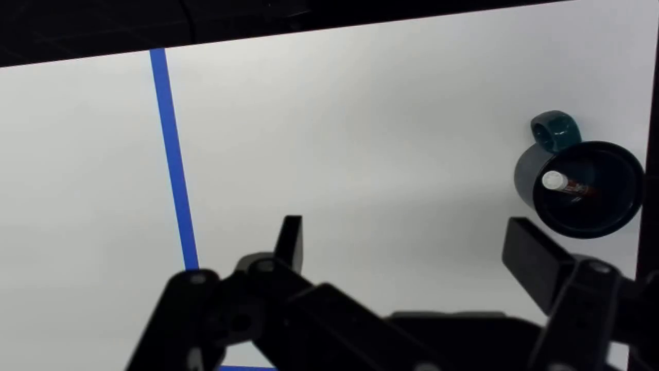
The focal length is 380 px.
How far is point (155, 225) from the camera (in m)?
0.587
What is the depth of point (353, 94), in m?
0.491
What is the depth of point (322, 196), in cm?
53.0
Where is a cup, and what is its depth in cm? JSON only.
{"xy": [595, 163], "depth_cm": 42.3}
